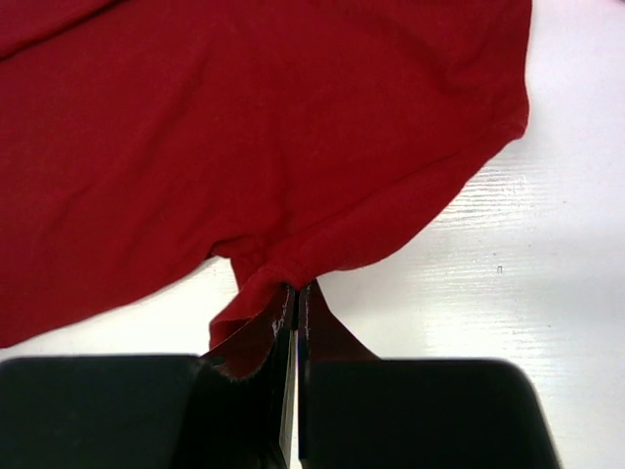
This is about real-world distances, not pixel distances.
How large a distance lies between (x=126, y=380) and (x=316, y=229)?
0.825 feet

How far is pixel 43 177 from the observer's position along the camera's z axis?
32.8 centimetres

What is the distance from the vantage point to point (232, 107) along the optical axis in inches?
11.63

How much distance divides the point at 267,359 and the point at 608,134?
0.287 meters

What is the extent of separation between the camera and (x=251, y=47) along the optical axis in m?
0.292

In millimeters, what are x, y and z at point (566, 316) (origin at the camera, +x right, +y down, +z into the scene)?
(170, 53, 257)

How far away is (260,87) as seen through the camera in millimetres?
291

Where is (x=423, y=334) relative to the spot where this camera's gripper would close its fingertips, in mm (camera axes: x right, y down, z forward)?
(83, 50, 125)

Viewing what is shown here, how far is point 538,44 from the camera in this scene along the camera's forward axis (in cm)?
26.1

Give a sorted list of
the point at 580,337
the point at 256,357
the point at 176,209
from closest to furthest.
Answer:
the point at 256,357 → the point at 580,337 → the point at 176,209

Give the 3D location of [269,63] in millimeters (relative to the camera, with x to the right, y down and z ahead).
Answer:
(-34, -131, 290)

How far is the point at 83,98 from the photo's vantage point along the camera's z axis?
12.65 inches

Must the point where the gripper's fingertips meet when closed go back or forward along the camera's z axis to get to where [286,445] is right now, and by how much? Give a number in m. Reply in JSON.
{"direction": "back", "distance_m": 0.079}

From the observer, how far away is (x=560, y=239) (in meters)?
0.258

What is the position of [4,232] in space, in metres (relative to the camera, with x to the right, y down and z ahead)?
(-0.273, -0.005, 0.335)

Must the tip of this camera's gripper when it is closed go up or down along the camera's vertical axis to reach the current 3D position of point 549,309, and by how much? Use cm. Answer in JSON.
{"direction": "down", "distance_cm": 3.0}

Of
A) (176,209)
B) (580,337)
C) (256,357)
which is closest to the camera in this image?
(256,357)

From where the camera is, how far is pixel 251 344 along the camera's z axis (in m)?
0.084

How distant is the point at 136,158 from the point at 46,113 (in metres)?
0.099

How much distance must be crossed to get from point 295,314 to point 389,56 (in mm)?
235

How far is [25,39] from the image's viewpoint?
1.086ft

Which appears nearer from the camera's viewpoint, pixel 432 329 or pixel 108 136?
pixel 432 329

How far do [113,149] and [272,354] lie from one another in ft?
0.978

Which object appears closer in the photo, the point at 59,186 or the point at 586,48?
the point at 586,48

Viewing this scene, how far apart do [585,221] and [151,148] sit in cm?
32.2

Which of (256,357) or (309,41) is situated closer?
(256,357)

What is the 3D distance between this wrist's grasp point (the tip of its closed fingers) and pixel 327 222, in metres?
0.138
